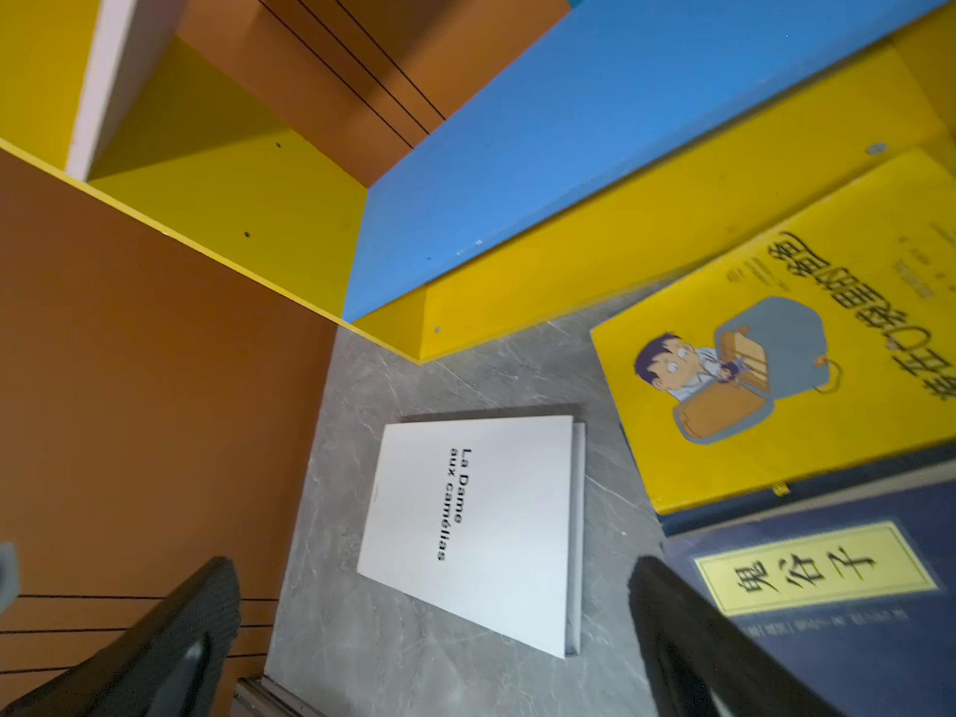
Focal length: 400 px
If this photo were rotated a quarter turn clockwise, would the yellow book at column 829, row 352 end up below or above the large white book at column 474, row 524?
below
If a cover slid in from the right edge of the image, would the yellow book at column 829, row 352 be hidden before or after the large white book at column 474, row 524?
before
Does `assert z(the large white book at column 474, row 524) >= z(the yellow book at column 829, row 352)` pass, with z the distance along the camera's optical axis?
yes
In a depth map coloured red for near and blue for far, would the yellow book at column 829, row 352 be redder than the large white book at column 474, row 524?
yes
